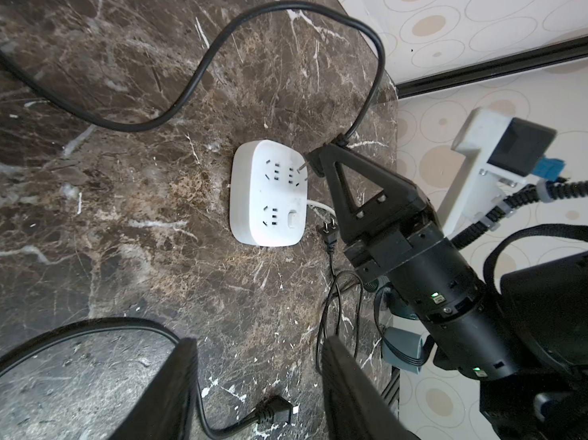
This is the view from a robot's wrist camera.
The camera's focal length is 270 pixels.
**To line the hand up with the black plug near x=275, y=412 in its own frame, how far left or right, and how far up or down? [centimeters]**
Move 2 centimeters right and 23 centimeters down.

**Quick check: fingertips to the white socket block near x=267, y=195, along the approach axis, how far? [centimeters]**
17 centimeters from the fingertips.

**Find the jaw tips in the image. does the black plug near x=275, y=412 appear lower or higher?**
In the image, the black plug near x=275, y=412 appears lower than the jaw tips.

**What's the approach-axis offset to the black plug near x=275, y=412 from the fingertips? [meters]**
Roughly 0.10 meters.

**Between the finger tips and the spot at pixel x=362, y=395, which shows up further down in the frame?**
The spot at pixel x=362, y=395 is further down in the frame.

